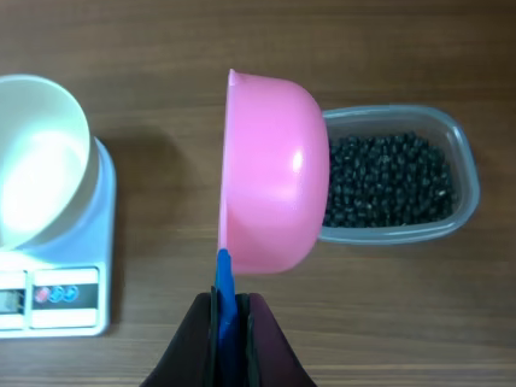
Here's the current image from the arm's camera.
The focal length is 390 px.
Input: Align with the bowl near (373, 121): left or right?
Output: right
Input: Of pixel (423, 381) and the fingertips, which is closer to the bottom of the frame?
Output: Pixel (423, 381).
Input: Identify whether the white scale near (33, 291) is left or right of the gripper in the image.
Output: left
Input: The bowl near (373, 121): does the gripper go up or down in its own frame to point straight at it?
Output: down
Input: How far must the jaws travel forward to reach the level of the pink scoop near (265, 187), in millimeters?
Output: 26
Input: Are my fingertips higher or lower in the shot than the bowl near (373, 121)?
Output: Lower.
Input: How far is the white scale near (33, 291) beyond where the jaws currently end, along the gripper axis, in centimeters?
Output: 21.9
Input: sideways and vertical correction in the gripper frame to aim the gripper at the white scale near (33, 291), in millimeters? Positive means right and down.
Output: -192, 191
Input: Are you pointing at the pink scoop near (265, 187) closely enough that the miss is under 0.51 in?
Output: No.
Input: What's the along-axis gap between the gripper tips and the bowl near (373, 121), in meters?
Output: 0.275
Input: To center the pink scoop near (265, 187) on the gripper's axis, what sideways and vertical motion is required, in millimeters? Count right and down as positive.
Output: 10, -21
